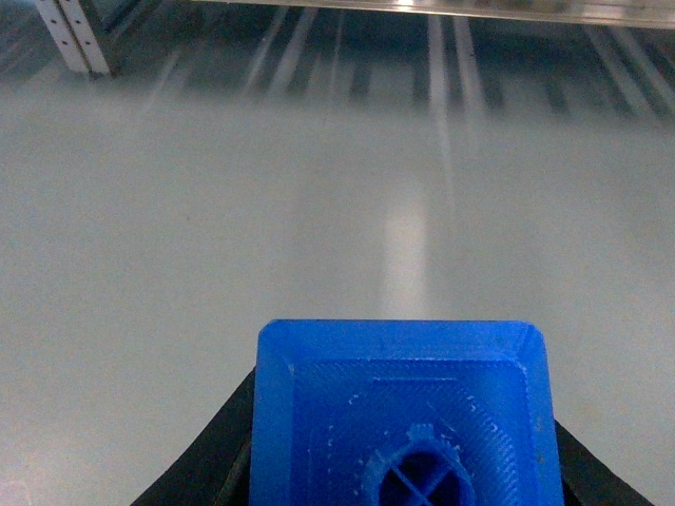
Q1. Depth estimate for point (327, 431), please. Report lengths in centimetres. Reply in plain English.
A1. About 6.0 cm from the camera.

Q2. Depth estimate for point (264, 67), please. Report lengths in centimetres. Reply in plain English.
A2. About 123.9 cm from the camera.

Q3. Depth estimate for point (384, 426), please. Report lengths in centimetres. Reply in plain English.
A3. About 6.1 cm from the camera.

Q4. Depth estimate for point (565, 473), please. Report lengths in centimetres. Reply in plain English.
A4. About 6.1 cm from the camera.

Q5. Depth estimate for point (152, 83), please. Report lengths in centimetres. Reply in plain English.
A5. About 118.2 cm from the camera.

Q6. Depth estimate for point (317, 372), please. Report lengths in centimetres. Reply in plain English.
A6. About 6.3 cm from the camera.

